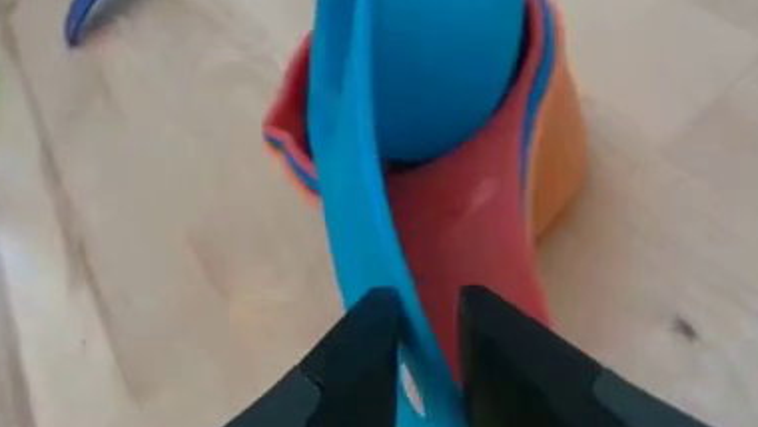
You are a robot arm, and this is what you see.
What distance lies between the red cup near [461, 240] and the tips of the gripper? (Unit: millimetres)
Roughly 34mm
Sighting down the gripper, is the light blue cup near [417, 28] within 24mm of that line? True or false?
False
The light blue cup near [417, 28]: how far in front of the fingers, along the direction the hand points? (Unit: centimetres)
Roughly 3.8cm
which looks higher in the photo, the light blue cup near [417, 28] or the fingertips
The light blue cup near [417, 28]
